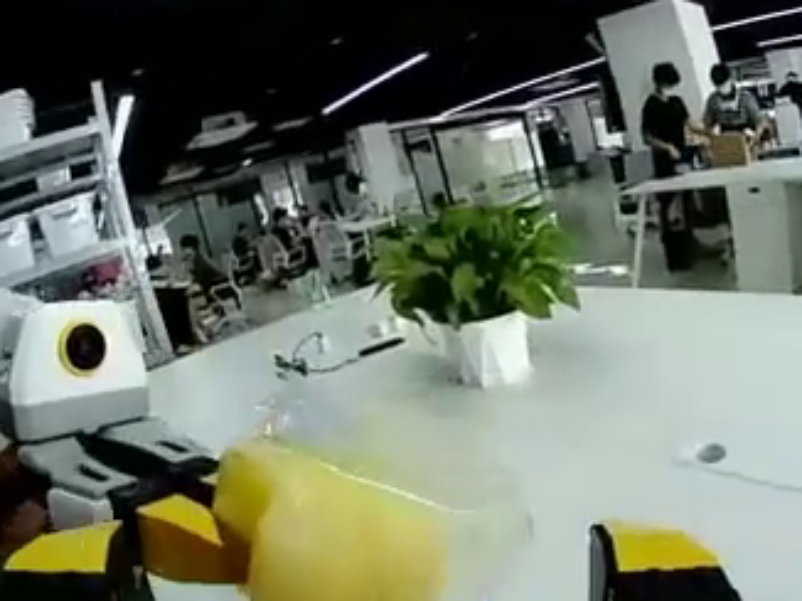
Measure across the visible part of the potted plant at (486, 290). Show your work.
Physical size ≈ 28.3 cm
Endpoints: (427, 326), (566, 242)
Size in the image = √((566 − 427)² + (326 − 242)²) = 162 px
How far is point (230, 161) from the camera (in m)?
5.662
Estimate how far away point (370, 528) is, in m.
0.124
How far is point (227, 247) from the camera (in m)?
5.670
